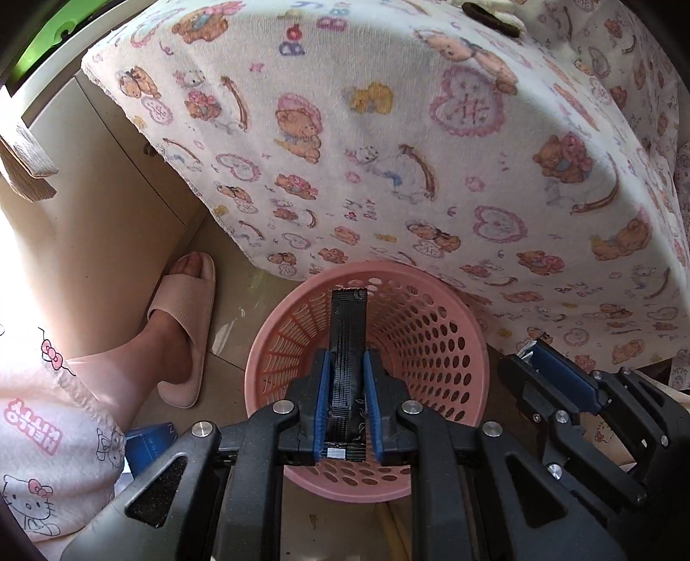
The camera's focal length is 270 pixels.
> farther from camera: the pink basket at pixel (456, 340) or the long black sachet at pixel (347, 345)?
The pink basket
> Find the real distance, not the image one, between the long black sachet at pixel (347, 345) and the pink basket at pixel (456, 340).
~20.0 centimeters
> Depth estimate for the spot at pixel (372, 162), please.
~11.5 centimeters
